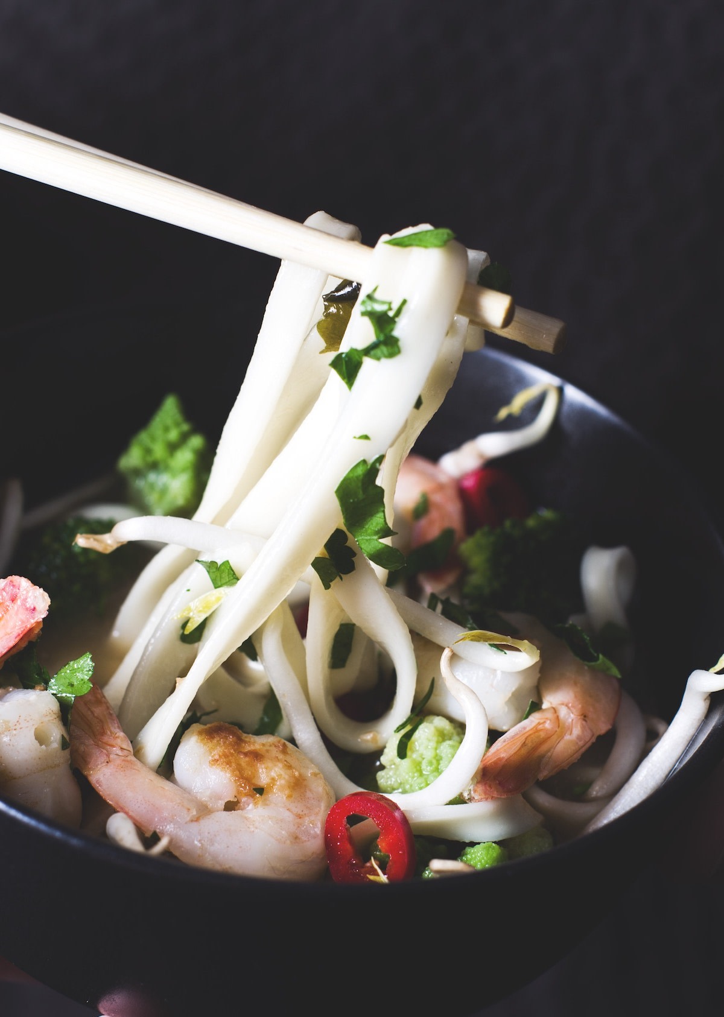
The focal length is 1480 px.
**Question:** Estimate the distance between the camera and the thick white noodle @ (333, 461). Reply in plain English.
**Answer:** It's about 11.1 inches away.

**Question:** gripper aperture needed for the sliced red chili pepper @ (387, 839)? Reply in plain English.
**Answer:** I'd estimate 0.7 inches.

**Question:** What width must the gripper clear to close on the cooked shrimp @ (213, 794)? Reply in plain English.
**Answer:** Around 1.1 inches, I'd say.

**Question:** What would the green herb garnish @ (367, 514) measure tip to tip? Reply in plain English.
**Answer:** My estimate is 0.8 inches.

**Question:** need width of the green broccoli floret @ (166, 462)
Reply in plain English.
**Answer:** Looks like 1.0 inches.

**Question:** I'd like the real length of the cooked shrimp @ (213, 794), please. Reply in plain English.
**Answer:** 2.0 inches.

